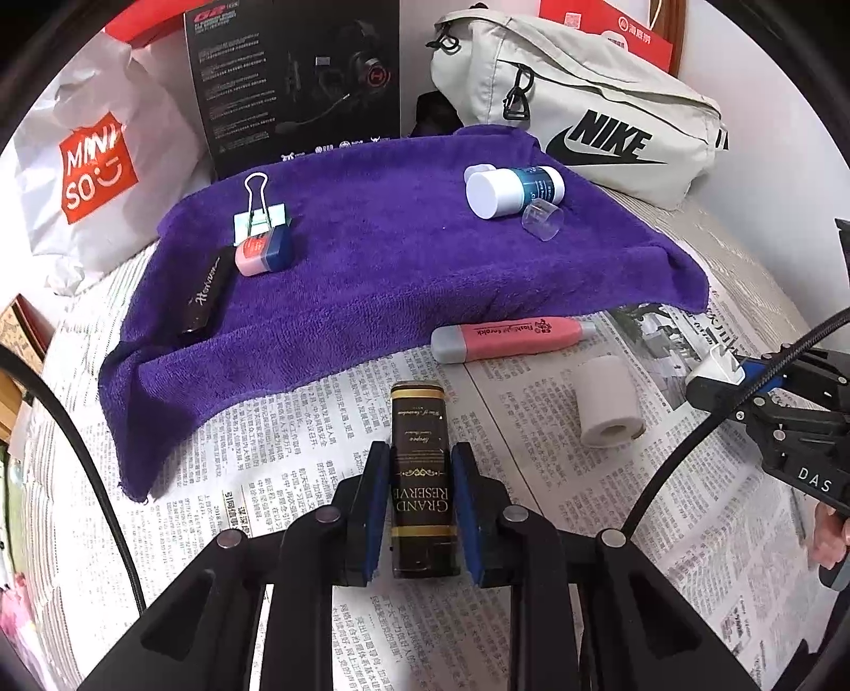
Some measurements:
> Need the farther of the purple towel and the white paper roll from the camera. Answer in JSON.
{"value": "purple towel"}
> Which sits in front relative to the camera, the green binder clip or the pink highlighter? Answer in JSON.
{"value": "pink highlighter"}
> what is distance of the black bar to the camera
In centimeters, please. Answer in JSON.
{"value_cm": 16.2}
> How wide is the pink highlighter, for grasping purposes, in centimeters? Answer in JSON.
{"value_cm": 1.7}
